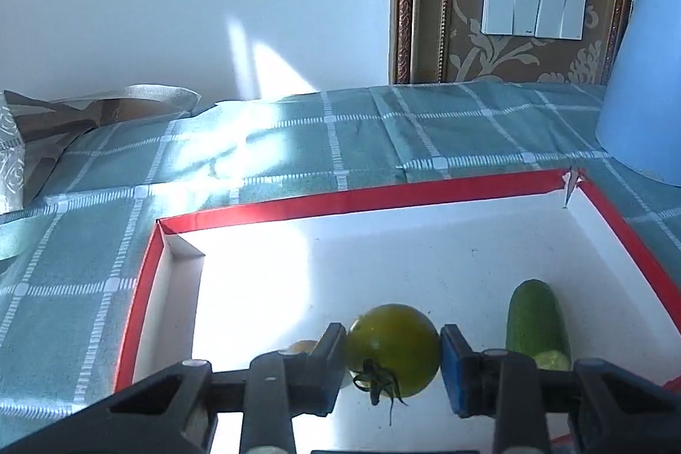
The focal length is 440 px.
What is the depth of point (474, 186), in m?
0.309
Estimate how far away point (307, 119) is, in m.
0.441
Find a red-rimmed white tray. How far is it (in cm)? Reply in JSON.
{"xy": [614, 304], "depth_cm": 25.9}
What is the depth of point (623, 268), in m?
0.270
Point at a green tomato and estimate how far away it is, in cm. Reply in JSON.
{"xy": [393, 350], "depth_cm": 13.5}
